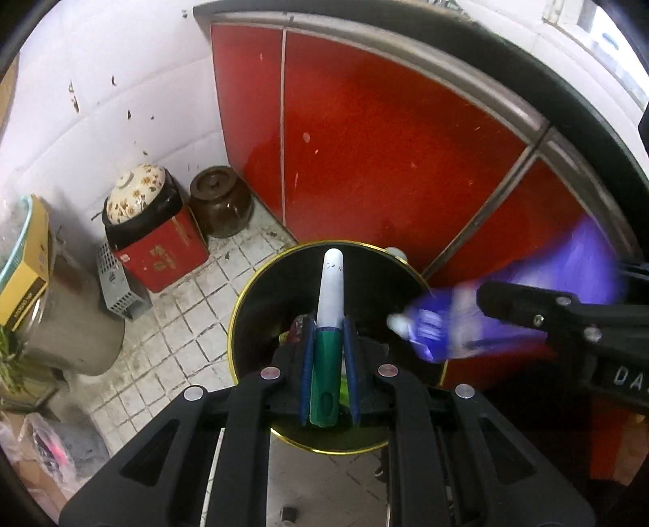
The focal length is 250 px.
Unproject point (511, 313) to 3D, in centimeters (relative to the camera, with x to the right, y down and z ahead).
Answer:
(8.3, 2.2, 8.7)

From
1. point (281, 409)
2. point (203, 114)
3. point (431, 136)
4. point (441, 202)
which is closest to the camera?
point (281, 409)

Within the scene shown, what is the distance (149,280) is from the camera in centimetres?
64.8

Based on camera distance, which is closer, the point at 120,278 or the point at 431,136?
the point at 431,136

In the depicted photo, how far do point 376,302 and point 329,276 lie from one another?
253 millimetres

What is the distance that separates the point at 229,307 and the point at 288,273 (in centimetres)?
49.4

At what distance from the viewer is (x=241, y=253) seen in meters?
0.827

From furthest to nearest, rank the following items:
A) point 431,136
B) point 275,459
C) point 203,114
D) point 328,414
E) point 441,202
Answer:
point 203,114 → point 275,459 → point 441,202 → point 431,136 → point 328,414

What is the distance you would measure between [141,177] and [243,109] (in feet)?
1.091

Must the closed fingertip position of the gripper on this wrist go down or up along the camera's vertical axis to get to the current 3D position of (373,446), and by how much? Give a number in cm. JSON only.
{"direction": "down", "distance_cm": 14.6}

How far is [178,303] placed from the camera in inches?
28.12

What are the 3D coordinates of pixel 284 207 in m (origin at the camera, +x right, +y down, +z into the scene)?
(-0.110, -0.153, 0.669)

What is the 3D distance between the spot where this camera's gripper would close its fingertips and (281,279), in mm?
201

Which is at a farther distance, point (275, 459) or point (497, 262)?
point (275, 459)

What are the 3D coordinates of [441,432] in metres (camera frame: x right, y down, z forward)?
(0.037, 0.054, 0.060)

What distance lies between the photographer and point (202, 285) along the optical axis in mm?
755

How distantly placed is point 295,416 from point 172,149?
0.878 m

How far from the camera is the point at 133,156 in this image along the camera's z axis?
55.8 centimetres

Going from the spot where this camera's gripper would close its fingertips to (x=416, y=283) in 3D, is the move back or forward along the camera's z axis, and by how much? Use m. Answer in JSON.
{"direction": "forward", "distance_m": 0.159}

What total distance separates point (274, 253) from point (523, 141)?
2.553 feet

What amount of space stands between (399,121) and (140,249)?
0.672 m

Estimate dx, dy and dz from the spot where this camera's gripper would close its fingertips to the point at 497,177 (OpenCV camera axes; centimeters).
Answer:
(17.4, -12.1, 6.6)

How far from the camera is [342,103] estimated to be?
0.297 metres

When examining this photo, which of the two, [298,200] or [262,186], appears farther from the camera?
[262,186]

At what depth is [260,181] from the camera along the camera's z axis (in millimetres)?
703

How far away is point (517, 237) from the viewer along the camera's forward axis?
21.2 centimetres

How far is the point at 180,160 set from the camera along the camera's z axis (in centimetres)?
70.7
